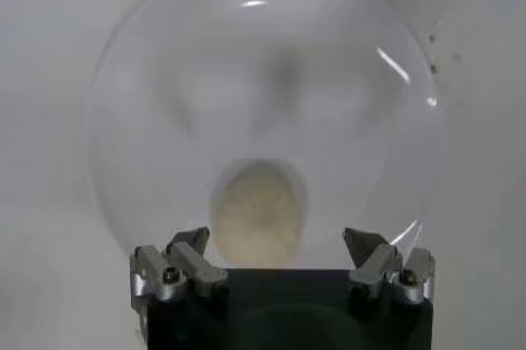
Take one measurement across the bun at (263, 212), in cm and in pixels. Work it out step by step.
Physical size ≈ 8.5 cm
Edges: (212, 212), (305, 212)
Apparent size = 305 - 212 = 93 px
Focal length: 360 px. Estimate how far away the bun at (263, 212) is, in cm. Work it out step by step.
Distance from the camera = focal length * physical size / apparent size = 360 * 8.5 / 93 = 32.9 cm
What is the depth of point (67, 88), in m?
0.31
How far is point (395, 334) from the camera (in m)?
0.12
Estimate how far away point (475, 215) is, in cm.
34.6
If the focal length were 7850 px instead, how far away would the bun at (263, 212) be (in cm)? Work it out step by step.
Distance from the camera = focal length * physical size / apparent size = 7850 * 8.5 / 93 = 717.5 cm
